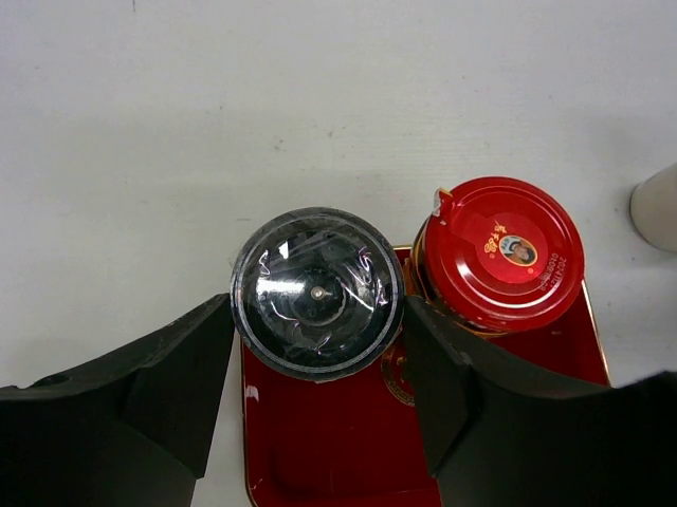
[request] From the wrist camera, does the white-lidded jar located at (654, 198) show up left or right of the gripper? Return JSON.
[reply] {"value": "right"}
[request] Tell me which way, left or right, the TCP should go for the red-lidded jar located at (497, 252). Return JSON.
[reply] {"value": "right"}
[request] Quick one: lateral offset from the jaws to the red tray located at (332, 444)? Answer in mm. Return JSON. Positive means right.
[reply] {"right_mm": 6}
